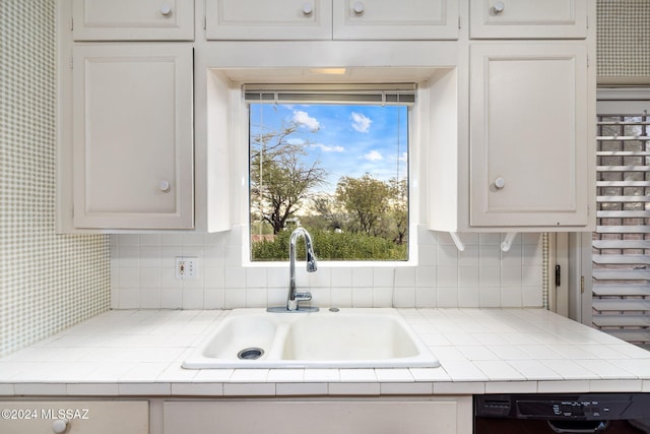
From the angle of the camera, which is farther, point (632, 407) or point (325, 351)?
point (325, 351)

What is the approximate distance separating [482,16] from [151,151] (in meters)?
1.35

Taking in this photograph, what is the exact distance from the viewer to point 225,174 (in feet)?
4.93

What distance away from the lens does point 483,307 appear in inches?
62.6

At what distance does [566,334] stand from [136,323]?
1731 millimetres

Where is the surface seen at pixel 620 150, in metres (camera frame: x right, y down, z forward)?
(1.42, -0.32, 1.57)

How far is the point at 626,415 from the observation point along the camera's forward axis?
0.95 m

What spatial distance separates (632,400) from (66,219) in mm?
1991

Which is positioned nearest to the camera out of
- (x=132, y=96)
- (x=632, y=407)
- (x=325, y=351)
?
(x=632, y=407)

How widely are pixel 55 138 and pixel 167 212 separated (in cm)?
55

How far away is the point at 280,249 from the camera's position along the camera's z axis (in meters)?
1.68

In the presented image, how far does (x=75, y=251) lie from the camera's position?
53.9 inches

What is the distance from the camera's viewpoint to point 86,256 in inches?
56.3

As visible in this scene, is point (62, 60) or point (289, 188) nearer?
point (62, 60)

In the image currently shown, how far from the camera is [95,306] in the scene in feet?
4.87

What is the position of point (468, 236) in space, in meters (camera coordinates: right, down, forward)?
(0.70, 0.09, 1.59)

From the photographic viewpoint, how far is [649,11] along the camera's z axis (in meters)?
1.53

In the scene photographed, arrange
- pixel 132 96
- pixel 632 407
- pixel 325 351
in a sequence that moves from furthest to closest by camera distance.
pixel 325 351
pixel 132 96
pixel 632 407

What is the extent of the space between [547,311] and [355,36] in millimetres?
1522

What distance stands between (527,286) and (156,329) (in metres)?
1.70

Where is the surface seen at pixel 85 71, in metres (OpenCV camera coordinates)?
(-0.90, -0.55, 1.23)

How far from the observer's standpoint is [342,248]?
1696 mm

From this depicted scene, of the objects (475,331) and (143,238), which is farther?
(143,238)
